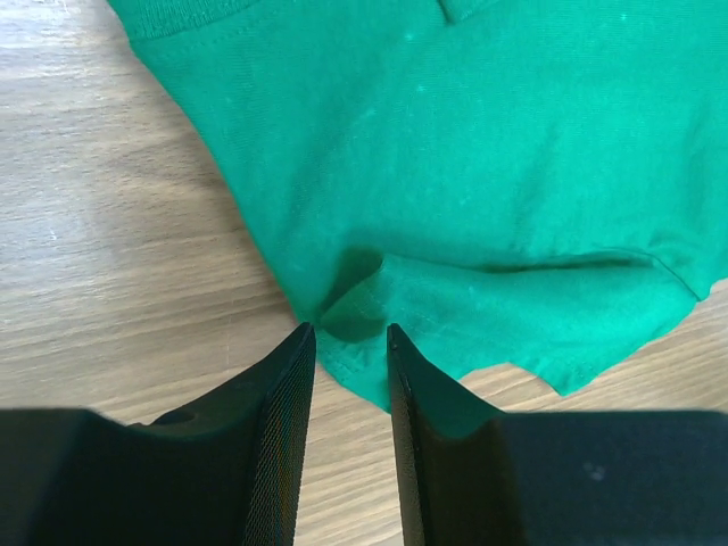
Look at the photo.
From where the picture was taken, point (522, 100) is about 15.8 centimeters away.
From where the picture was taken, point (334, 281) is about 16.1 centimeters away.
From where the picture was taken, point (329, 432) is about 20.1 centimeters away.
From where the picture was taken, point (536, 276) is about 18.7 centimeters away.
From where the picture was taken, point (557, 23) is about 14.8 centimeters away.
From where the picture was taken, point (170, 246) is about 13.8 centimeters away.
